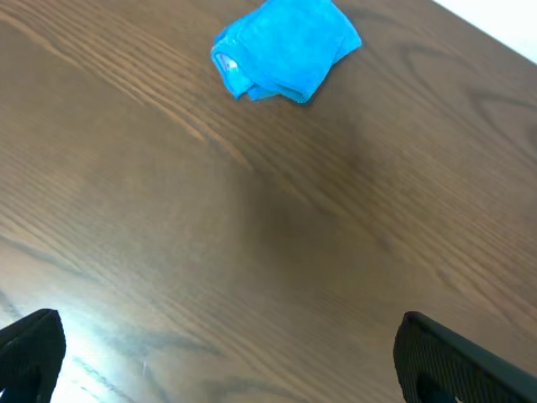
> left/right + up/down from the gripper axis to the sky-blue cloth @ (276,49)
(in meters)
right by 0.053; up by 0.048
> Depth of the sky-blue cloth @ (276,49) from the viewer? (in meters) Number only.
0.386
